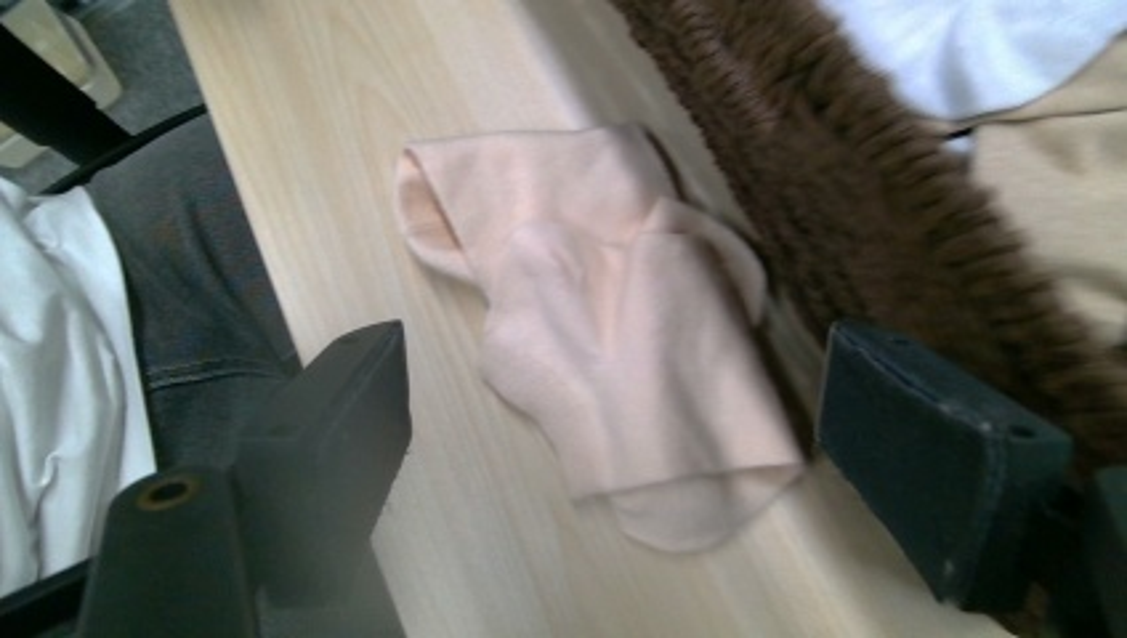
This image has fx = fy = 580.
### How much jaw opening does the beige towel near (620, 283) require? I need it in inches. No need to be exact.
Something like 4 in.

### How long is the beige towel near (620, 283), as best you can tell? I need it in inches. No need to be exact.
My estimate is 6 in.

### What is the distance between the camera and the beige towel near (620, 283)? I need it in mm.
I'd estimate 214 mm.

